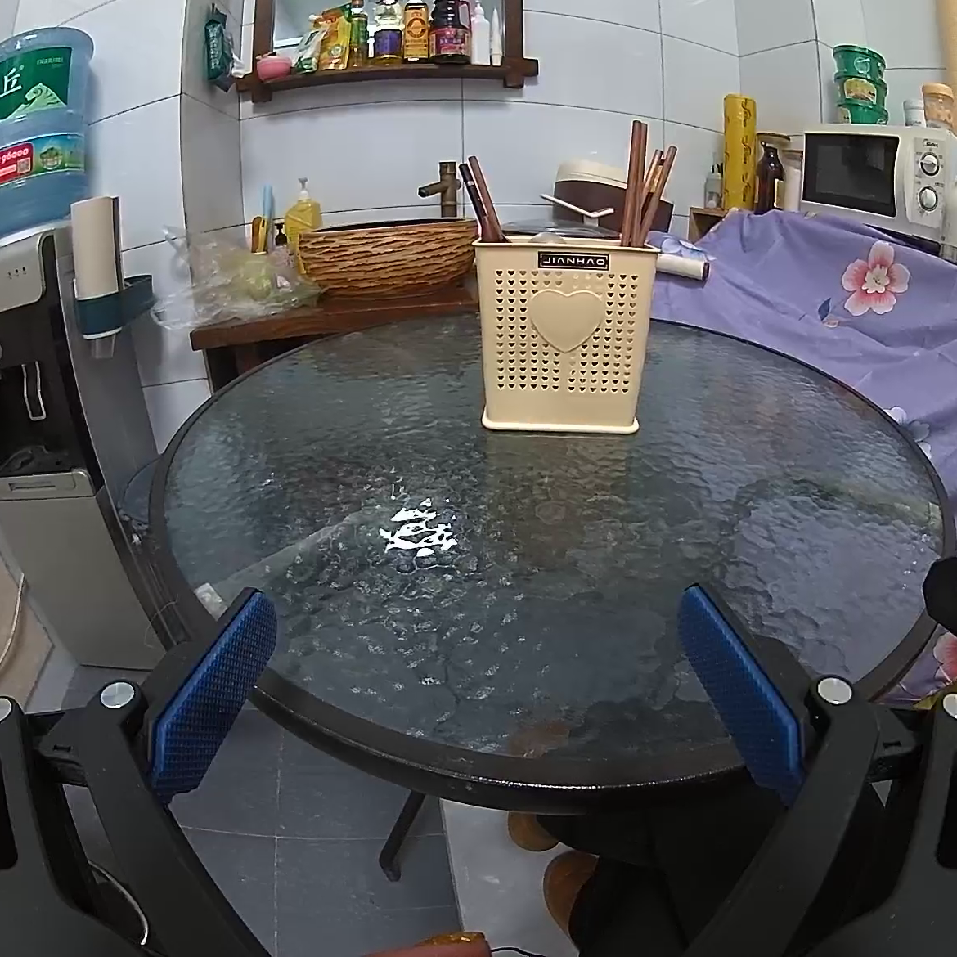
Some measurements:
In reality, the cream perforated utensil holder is 5 in wide.
